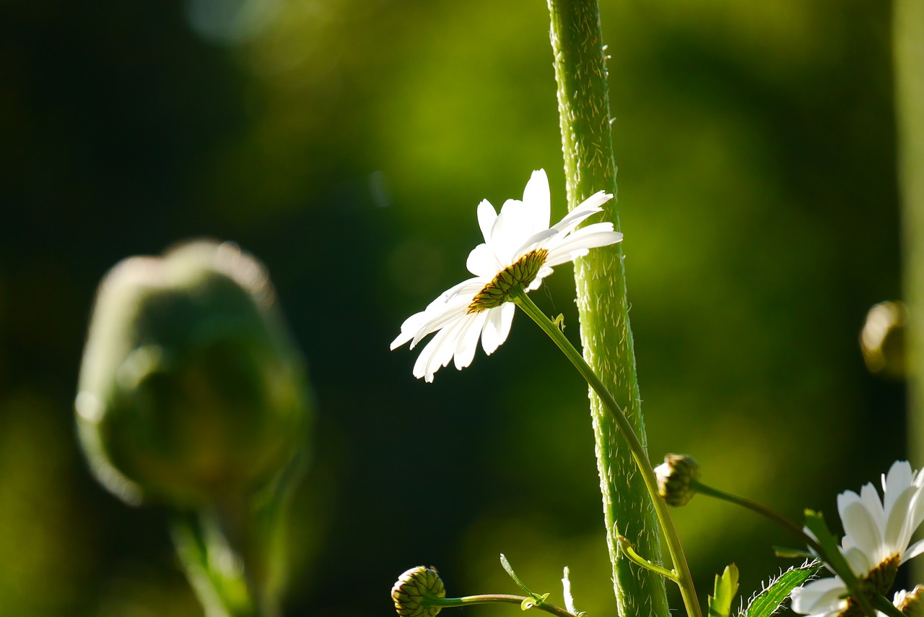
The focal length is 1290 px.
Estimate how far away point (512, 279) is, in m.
0.213
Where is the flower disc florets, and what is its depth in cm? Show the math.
Location: (509, 281)
Opposite edges: (468, 312), (548, 251)
Span in pixels = √((548 - 468)² + (312 - 251)²) = 101 px
True span ≈ 1.6 cm
Distance from the camera = focal length · true span / span in pixels = 1290 · 1.6 / 101 = 20.4 cm
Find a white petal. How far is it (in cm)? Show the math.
Location: (583, 243)
Opposite edges: (545, 260), (617, 231)
Span in pixels = √((617 - 545)² + (260 - 231)²) = 78 px
True span ≈ 1.1 cm
Distance from the camera = focal length · true span / span in pixels = 1290 · 1.1 / 78 = 18.2 cm
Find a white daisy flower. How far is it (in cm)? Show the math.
Location: (502, 273)
Opposite edges: (414, 375), (599, 191)
Span in pixels = √((599 - 414)² + (375 - 191)²) = 261 px
True span ≈ 4.2 cm
Distance from the camera = focal length · true span / span in pixels = 1290 · 4.2 / 261 = 20.8 cm
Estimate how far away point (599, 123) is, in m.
0.184
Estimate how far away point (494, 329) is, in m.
0.225
